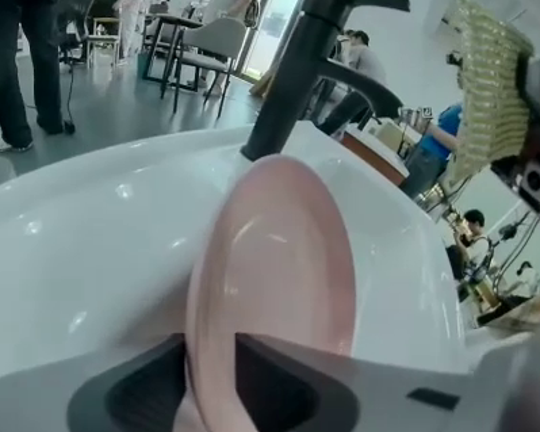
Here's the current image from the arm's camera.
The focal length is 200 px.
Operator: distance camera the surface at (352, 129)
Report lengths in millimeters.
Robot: I'd say 1200 mm.
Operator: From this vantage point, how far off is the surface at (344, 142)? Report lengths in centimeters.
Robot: Around 113.1 cm.
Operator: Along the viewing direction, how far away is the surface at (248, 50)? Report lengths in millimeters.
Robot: Looks like 3766 mm.
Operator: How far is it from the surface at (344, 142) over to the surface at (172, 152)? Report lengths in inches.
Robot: They're about 45.0 in apart.
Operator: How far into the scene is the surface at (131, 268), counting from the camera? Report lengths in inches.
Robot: 3.4 in, roughly.
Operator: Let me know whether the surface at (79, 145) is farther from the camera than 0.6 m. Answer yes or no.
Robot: yes
